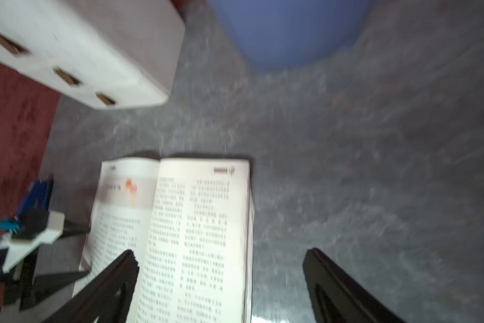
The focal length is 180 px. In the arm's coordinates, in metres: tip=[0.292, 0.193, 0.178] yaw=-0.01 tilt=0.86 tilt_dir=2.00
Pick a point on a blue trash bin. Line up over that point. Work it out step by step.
Blue trash bin: at (285, 29)
Spot straight below the gripper: (277, 234)
Gap right in the picture ≈ 0.041 m
Gap up in the picture ≈ 0.201 m
Picture right, in the arm's axes = (cos(yaw), sin(yaw)) = (cos(-0.01), sin(-0.01)) = (1.000, -0.010)
Picture up, in the arm's axes = (-sin(yaw), cos(yaw)) = (0.010, 1.000)
Move = gap right × picture right + gap up × picture up = 0.041 × (1.000, -0.010) + 0.201 × (0.010, 1.000) = (0.043, 0.201) m
Goal = tip + move = (0.292, 0.193) + (0.043, 0.201) = (0.335, 0.394) m
Distance to move = √(0.043² + 0.201²) = 0.206 m
Lined up to begin with (within 0.02 m)? 0.206 ≥ 0.02, so no
